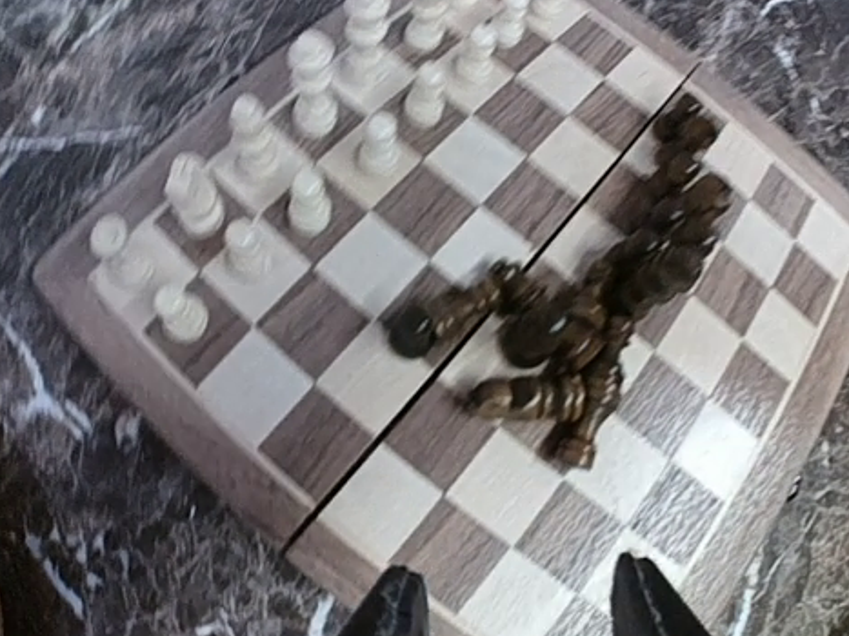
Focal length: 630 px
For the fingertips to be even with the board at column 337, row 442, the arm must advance 94 mm.
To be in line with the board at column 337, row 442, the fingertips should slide 60 mm to the left.
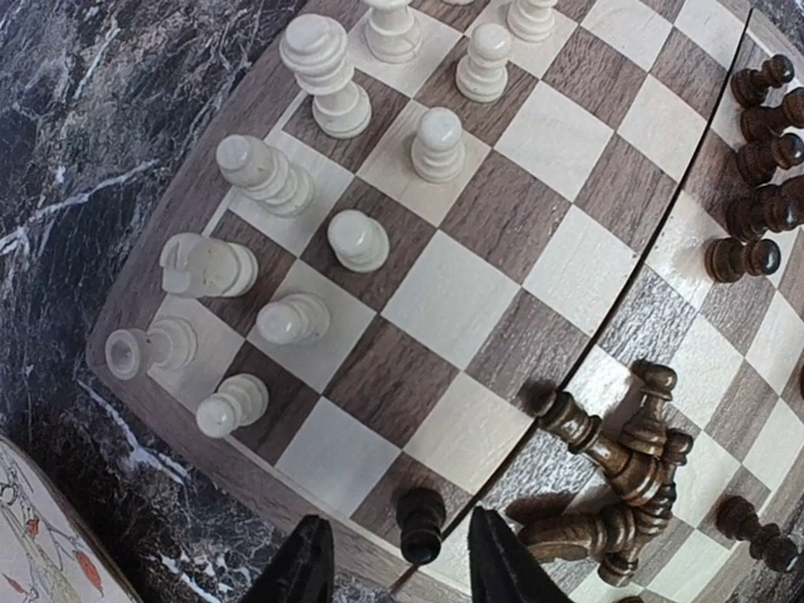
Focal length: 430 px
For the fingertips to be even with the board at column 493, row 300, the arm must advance 52 mm.
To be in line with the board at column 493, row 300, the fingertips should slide 27 mm to the right.
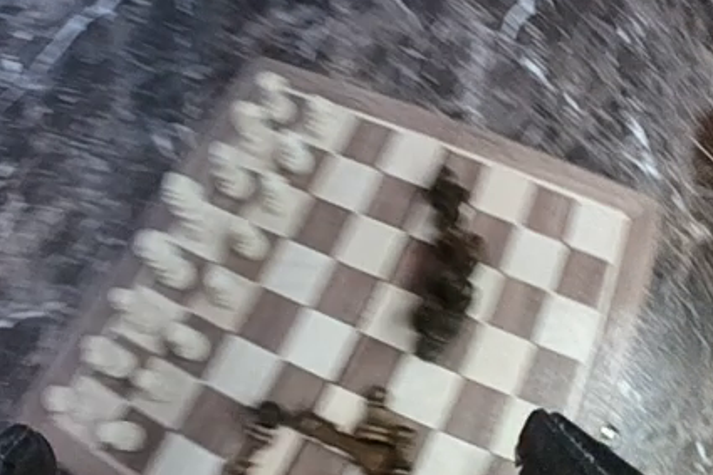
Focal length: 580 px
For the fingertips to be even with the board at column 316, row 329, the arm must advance 165 mm.
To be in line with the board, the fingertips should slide 19 mm to the right.
